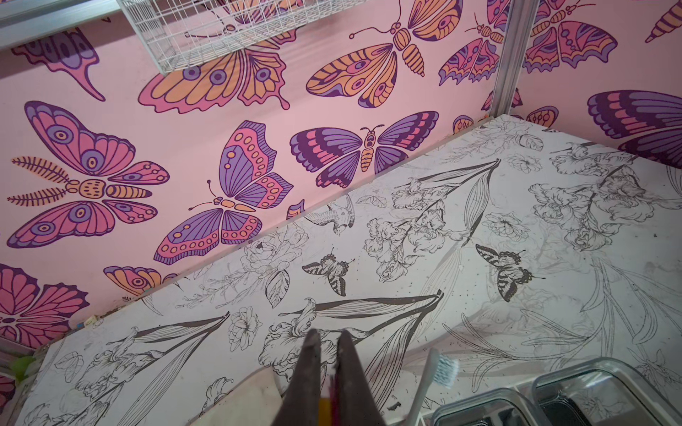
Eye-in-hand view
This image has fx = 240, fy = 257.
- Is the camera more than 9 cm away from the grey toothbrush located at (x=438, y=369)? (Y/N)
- Y
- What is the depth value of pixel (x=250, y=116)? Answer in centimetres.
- about 42.6 cm
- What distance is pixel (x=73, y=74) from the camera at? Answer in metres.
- about 0.311 m
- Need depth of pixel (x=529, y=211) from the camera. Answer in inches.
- about 16.1 in
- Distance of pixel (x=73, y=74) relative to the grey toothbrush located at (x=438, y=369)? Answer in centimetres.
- about 50.2 cm
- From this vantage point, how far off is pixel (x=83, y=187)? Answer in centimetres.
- about 37.3 cm
